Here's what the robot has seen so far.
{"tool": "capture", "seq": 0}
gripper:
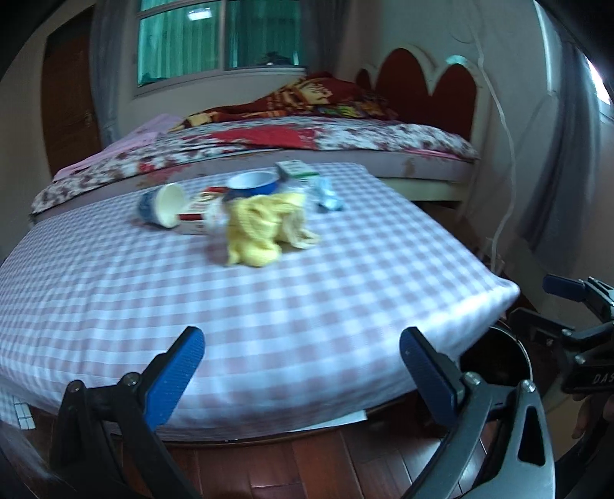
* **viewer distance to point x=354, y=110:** 47.8 inches
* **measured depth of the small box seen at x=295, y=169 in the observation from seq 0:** 17.2 inches
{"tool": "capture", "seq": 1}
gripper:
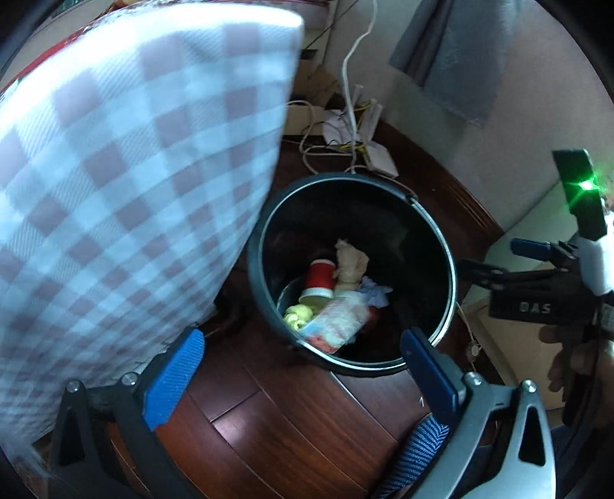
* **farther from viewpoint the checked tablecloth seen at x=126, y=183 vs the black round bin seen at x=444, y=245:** the black round bin
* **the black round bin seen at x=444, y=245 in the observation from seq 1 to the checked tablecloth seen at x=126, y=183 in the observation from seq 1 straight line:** 12.0 inches
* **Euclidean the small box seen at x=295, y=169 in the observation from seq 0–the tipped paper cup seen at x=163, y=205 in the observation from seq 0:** 10.1 inches
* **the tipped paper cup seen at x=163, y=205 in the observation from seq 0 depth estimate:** 12.6 inches
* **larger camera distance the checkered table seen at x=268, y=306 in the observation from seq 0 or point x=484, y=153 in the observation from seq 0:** point x=484, y=153 in the observation from seq 0
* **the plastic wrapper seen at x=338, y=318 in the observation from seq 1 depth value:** 13.7 inches
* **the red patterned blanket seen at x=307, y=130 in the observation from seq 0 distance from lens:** 25.5 inches
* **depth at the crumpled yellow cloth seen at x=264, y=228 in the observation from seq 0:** 9.4 inches
